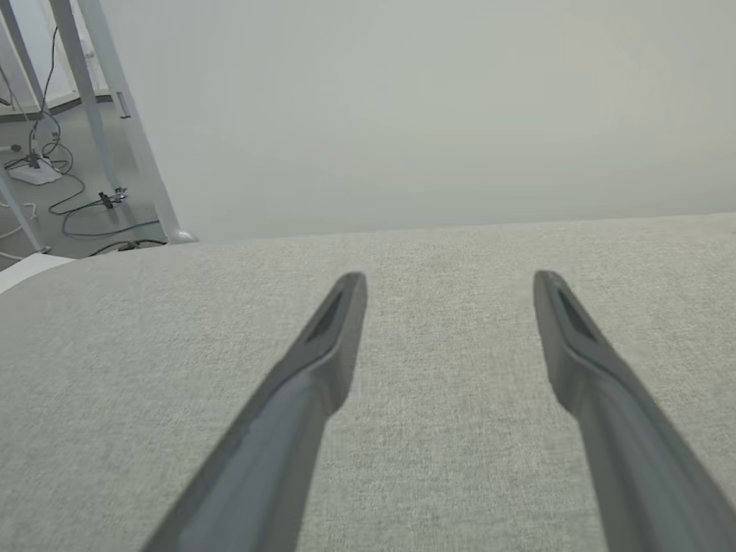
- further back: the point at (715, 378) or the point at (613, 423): the point at (715, 378)
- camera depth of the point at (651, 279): 29 centimetres
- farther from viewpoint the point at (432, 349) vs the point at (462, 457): the point at (432, 349)
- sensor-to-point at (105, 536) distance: 20 centimetres
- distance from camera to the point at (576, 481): 18 centimetres
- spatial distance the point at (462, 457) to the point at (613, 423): 15 centimetres
